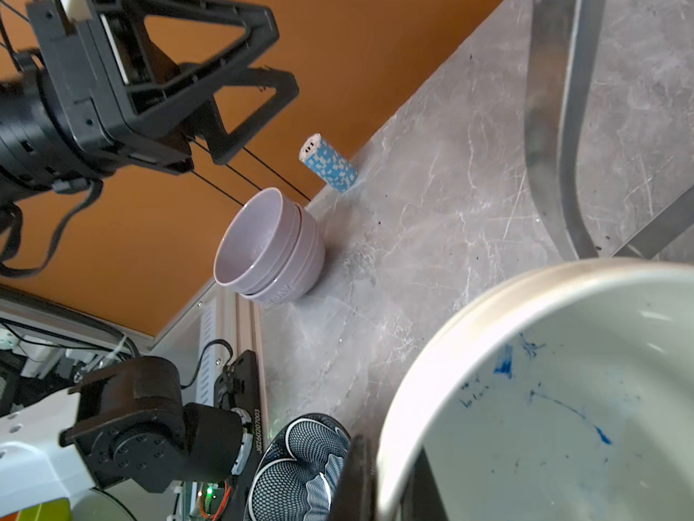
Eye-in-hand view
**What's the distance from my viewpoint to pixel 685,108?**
About 229 millimetres.

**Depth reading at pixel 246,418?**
About 400 millimetres.

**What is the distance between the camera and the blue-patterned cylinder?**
About 456 millimetres.

